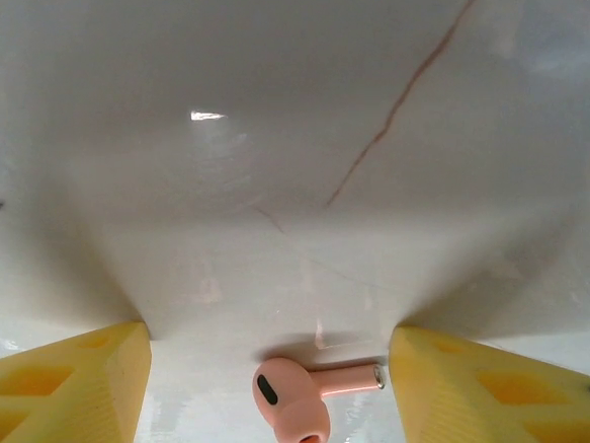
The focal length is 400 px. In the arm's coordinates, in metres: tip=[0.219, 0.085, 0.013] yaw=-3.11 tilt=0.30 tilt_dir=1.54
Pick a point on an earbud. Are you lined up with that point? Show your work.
Earbud: pixel (288, 391)
Going straight down, the gripper lands at: (270, 342)
Gap right in the picture ≈ 0.004 m
Gap up in the picture ≈ -0.002 m
Picture right, in the arm's axes = (cos(yaw), sin(yaw)) = (cos(-3.11), sin(-3.11)) = (-1.000, -0.032)
Picture up, in the arm's axes = (-sin(yaw), cos(yaw)) = (0.032, -1.000)
Move = gap right × picture right + gap up × picture up = 0.004 × (-1.000, -0.032) + (-0.002) × (0.032, -1.000) = (-0.004, 0.002) m
Goal = tip + move = (0.219, 0.085) + (-0.004, 0.002) = (0.215, 0.087) m
Length of the move = √((-0.004)² + 0.002²) = 0.004 m
Lined up (within 0.02 m)? 0.004 < 0.02, so yes
